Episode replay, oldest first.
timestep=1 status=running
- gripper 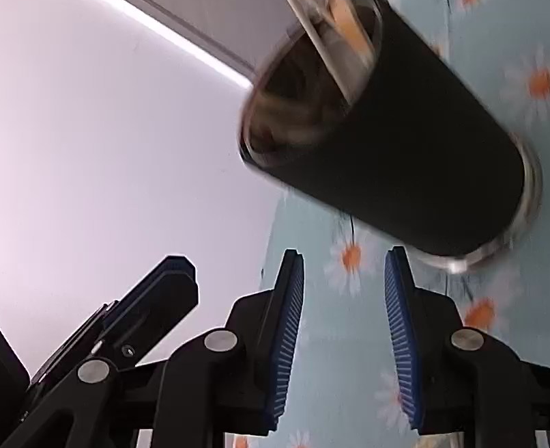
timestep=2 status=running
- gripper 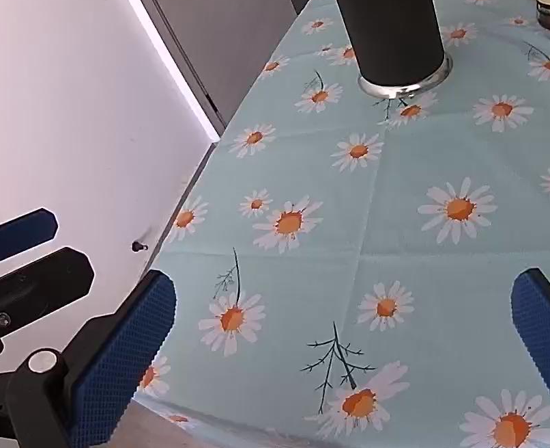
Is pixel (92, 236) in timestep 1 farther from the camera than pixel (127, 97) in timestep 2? no
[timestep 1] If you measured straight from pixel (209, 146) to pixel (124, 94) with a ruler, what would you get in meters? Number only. 0.41
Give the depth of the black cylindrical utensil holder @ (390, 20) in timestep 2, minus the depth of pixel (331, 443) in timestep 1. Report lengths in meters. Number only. 0.08
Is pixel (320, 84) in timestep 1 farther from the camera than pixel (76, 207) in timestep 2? no
